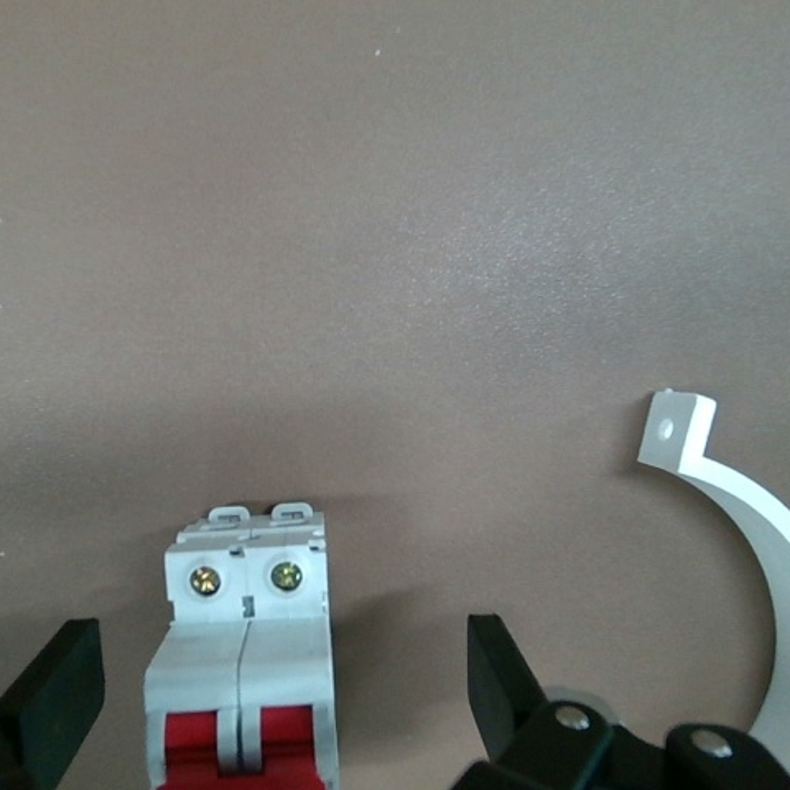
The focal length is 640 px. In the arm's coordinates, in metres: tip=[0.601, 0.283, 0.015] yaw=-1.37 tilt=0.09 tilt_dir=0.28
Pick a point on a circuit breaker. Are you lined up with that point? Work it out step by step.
Circuit breaker: pixel (242, 660)
Where the gripper would land: (284, 629)
Error right in the picture ≈ -0.006 m
Error up in the picture ≈ 0.009 m (measured in the arm's xy plane; from this camera angle, the point appears below the landing spot)
Picture right, in the arm's axes = (cos(yaw), sin(yaw)) = (cos(-1.37), sin(-1.37)) = (0.199, -0.980)
Picture up, in the arm's axes = (-sin(yaw), cos(yaw)) = (0.980, 0.199)
Move = error right · picture right + error up · picture up = -0.006 · (0.199, -0.980) + 0.009 · (0.980, 0.199) = (0.008, 0.008) m
Goal = tip + move = (0.601, 0.283) + (0.008, 0.008) = (0.609, 0.291) m
Distance to move = √(0.008² + 0.008²) = 0.011 m
Lined up (within 0.02 m)? 0.011 < 0.02, so yes
